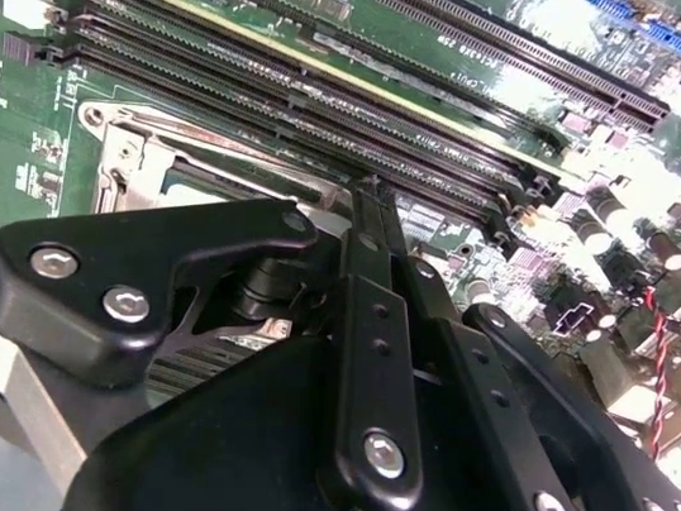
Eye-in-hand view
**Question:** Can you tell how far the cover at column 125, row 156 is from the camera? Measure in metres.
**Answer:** 0.149

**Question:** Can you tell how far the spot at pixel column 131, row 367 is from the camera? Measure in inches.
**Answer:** 2.8

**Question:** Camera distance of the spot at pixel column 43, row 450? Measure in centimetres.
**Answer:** 7.0

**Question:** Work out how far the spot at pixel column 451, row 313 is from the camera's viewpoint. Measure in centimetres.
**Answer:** 11.7

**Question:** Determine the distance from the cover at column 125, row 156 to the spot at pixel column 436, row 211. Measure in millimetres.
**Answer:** 97

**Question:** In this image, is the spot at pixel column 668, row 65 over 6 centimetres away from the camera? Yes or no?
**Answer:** yes

